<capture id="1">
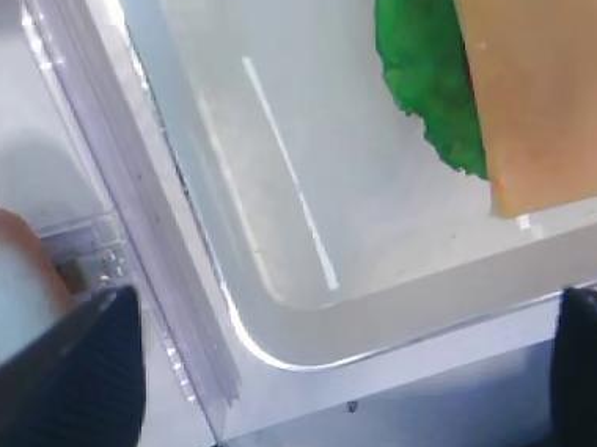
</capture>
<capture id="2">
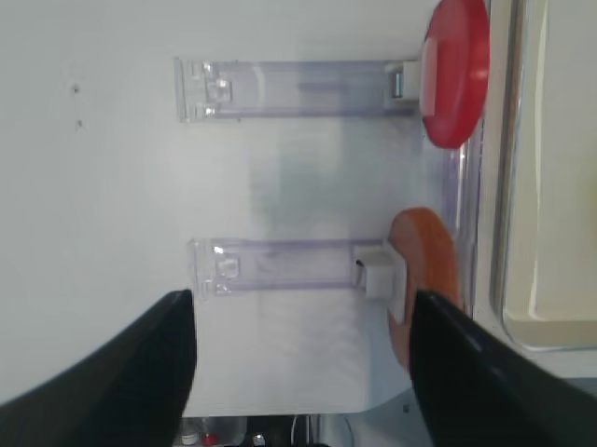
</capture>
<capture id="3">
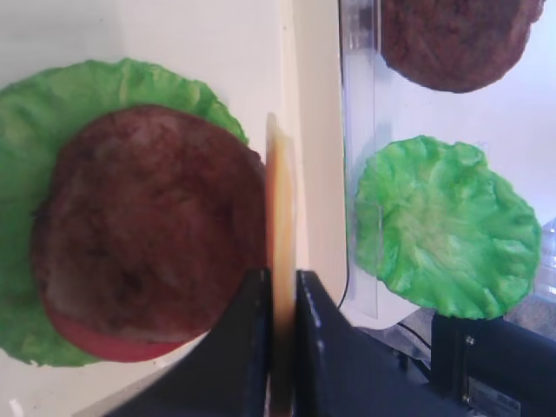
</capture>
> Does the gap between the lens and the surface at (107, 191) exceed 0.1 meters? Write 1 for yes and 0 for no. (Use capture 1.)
1
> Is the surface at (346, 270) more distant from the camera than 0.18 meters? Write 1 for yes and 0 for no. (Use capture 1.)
1
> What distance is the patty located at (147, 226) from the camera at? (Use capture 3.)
0.151 meters
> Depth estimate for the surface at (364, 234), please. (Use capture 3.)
0.270 meters
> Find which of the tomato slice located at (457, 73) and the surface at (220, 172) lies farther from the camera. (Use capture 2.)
the surface at (220, 172)
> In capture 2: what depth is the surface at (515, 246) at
0.310 meters
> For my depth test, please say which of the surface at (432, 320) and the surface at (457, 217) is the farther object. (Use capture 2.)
the surface at (457, 217)
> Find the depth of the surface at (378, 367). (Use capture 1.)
0.306 meters
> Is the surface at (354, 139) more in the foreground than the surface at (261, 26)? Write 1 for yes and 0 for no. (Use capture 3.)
0
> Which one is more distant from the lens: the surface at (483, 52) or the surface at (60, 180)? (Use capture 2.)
the surface at (60, 180)
